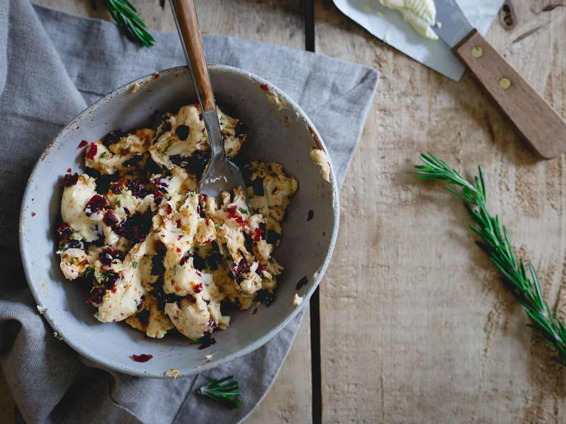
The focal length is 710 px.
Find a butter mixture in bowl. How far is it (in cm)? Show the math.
Location: (171, 228)
Edge pixels: (62, 205), (274, 248)
Size in pixels = sqrt((274 - 62)^2 + (248 - 205)^2) = 216 px
Actual size ≈ 12.9 cm
Depth = focal length * actual size / size in pixels = 710 * 12.9 / 216 = 42.4 cm
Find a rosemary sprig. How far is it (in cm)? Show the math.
Location: (223, 391)
Edge pixels: (200, 387), (240, 395)
Size in pixels = sqrt((240 - 200)^2 + (395 - 387)^2) = 41 px
Actual size ≈ 2.7 cm
Depth = focal length * actual size / size in pixels = 710 * 2.7 / 41 = 46.8 cm
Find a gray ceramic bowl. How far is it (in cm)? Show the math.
Location: (262, 141)
Edge pixels: (45, 314), (314, 130)
Size in pixels = sqrt((314 - 45)^2 + (314 - 130)^2) = 326 px
Actual size ≈ 19.2 cm
Depth = focal length * actual size / size in pixels = 710 * 19.2 / 326 = 41.8 cm
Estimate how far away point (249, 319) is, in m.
0.427
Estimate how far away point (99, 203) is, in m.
0.414
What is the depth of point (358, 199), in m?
0.487
